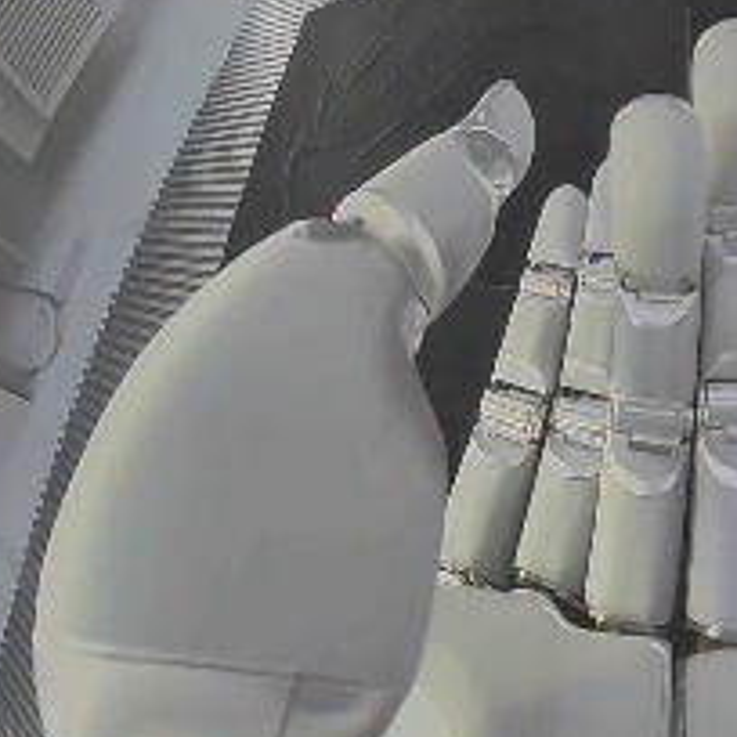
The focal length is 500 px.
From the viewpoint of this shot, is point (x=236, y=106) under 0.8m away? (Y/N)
N
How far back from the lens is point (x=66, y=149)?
Estimated at 1.61m.
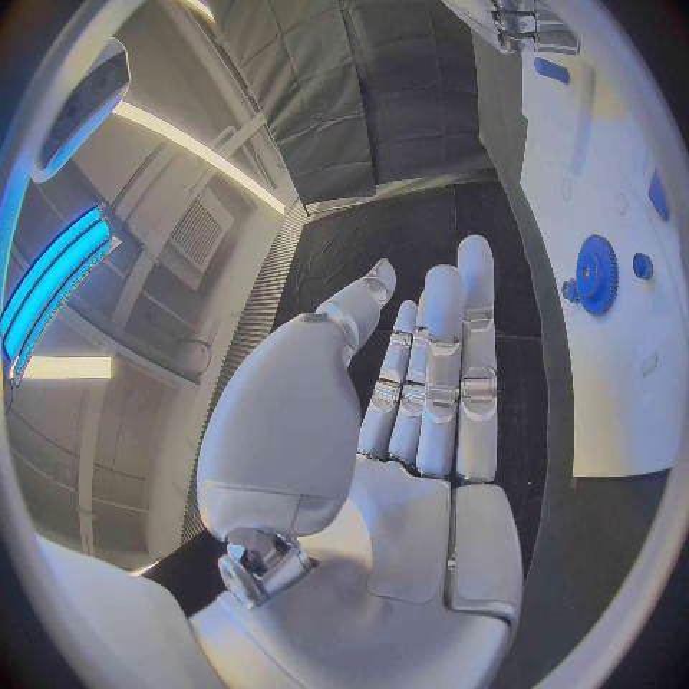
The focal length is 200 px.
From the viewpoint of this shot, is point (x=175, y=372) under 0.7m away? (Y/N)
N
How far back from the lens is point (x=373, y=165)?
Estimated at 1.05m.
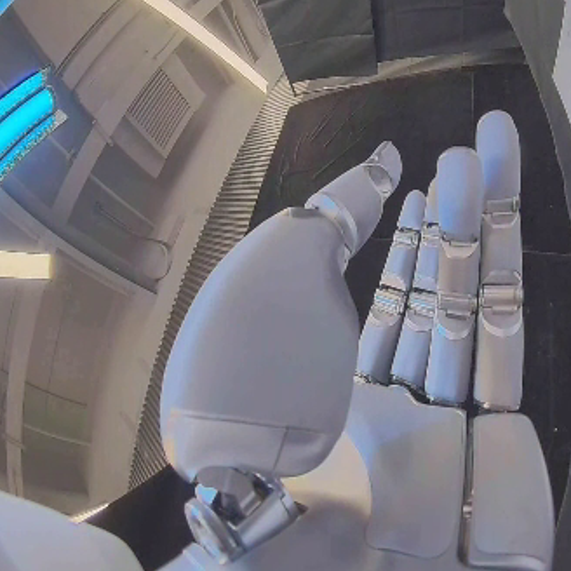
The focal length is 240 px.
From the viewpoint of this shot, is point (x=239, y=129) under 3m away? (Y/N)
Y
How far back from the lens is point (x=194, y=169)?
Estimated at 1.73m.
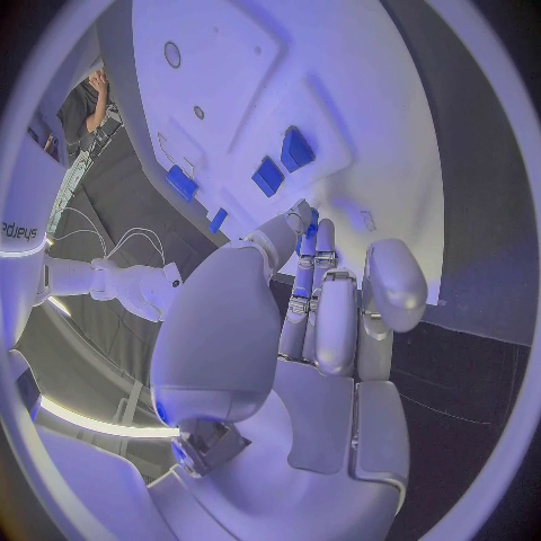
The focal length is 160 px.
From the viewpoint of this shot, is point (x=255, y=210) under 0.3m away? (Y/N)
Y
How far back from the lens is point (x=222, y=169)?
Estimated at 0.16m.
